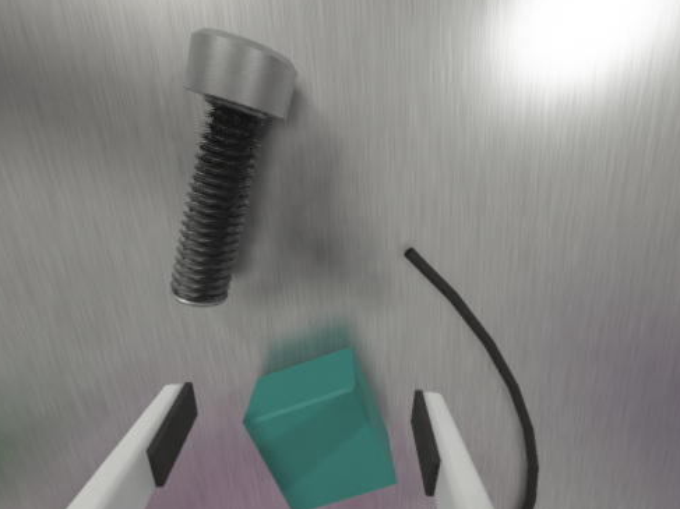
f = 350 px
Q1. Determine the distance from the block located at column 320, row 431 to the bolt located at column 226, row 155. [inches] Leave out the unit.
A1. 4.0

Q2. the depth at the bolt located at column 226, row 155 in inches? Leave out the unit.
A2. 4.2

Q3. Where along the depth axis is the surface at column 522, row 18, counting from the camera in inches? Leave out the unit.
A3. 4.5

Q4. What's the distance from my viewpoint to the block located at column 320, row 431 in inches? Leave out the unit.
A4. 5.0

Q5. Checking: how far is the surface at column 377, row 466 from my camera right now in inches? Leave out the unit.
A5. 5.2

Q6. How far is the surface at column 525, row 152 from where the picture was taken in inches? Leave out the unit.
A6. 5.0

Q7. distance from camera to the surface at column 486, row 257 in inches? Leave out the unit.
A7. 5.5

